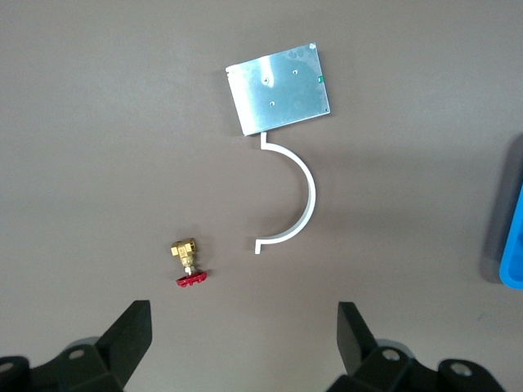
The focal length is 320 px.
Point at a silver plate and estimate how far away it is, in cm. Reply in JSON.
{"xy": [279, 87], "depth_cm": 44.9}
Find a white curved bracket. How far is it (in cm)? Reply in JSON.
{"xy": [291, 232], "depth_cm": 51.5}
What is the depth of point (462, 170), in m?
0.514
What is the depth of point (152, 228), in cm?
53.9
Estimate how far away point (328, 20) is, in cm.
46.3
